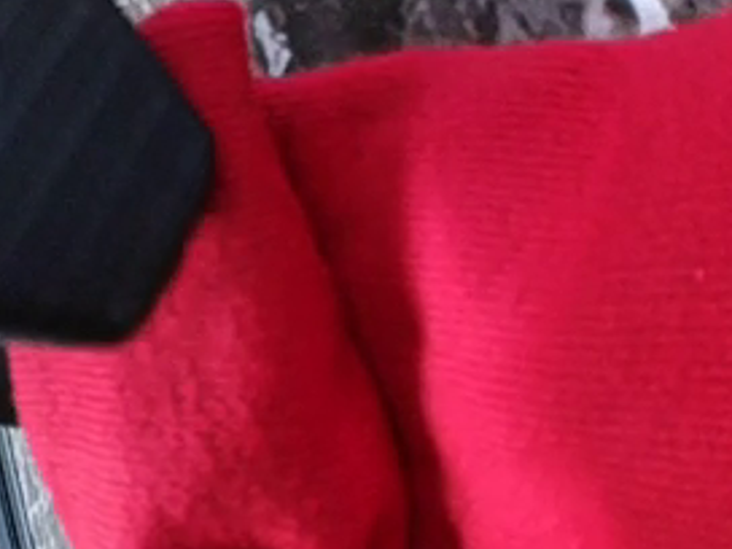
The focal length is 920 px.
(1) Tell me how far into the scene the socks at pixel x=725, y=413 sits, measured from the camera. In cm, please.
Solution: 5.0
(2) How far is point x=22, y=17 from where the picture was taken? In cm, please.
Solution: 5.2
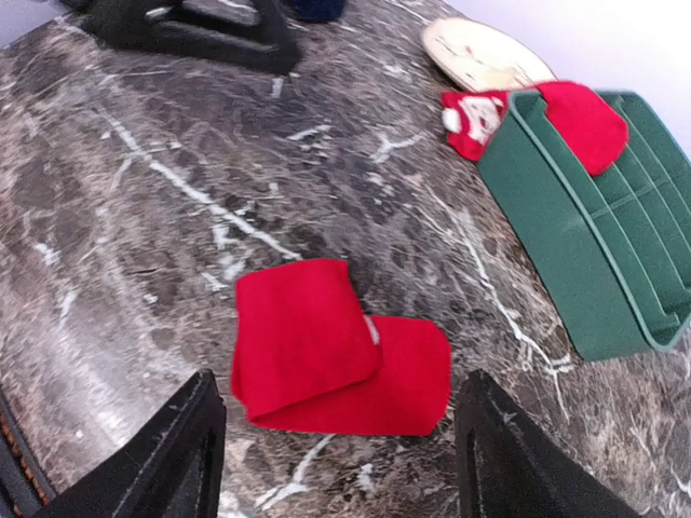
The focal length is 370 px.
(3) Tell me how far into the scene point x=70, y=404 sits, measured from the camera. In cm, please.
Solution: 18.5
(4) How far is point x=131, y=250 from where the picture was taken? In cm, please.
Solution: 23.5
